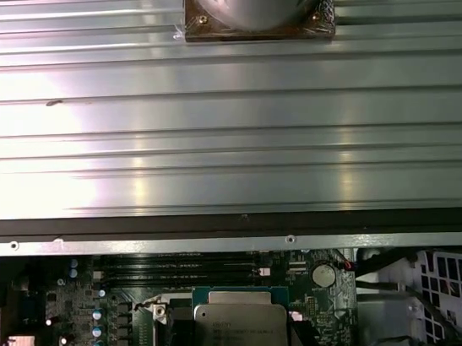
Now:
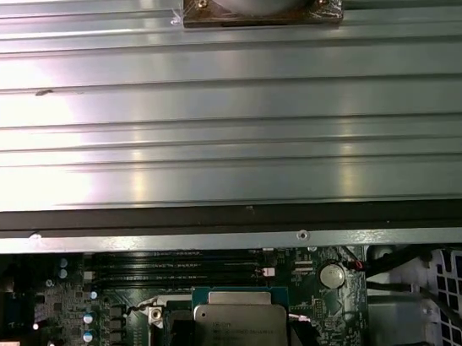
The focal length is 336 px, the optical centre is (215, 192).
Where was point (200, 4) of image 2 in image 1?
[201, 20]
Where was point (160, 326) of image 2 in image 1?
[164, 322]
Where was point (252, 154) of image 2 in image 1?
[249, 161]
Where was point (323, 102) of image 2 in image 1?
[317, 112]
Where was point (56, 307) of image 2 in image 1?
[66, 304]
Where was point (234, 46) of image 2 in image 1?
[232, 60]
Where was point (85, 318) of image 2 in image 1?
[94, 315]
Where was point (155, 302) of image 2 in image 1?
[159, 300]
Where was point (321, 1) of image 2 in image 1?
[314, 17]
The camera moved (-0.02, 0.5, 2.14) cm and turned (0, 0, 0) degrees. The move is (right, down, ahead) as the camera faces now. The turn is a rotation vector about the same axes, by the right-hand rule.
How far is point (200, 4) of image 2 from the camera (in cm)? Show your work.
In image 1: (201, 20)
Lens distortion: small
Without the rotation = (201, 20) rotated by (0, 0, 0) degrees = (201, 20)
Disparity in y = 20 - 4 = 16 px
Pixels from centre = 20 - 192 = -172 px
Depth = (focal length * move down - pixels from centre * move ahead) / disparity = (336 * 0.5 - (-172) * 2.14) / 16 = (168 - (-368.08)) / 16 = 536.08 / 16 = 33.5 cm
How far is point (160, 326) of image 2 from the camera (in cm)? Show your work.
In image 1: (164, 322)
Lens distortion: small
Without the rotation = (164, 322) rotated by (0, 0, 0) degrees = (164, 322)
Disparity in x = 164 - 160 = 4 px, too small to triangulate
Estimated depth: about 28.1 cm
